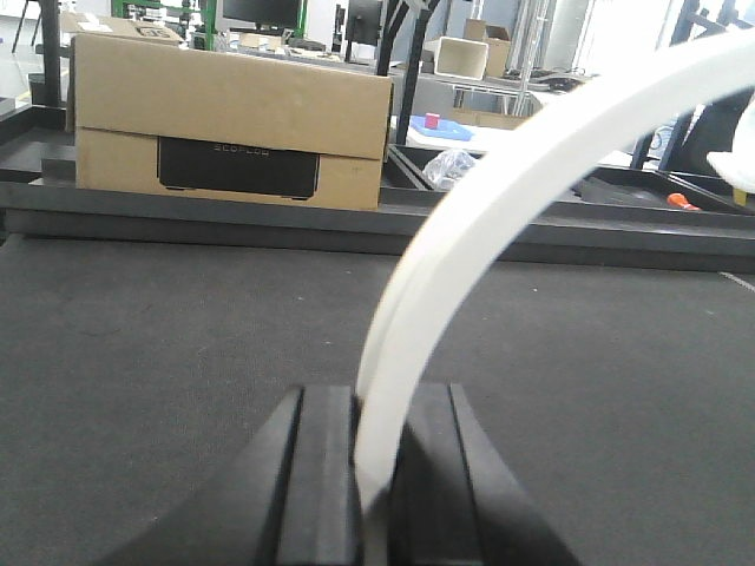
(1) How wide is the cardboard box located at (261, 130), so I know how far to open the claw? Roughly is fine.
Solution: approximately 209 mm
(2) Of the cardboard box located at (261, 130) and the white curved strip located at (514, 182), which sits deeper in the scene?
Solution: the cardboard box
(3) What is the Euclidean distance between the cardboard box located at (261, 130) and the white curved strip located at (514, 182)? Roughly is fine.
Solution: approximately 839 mm
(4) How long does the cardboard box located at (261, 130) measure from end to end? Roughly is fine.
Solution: approximately 447 mm
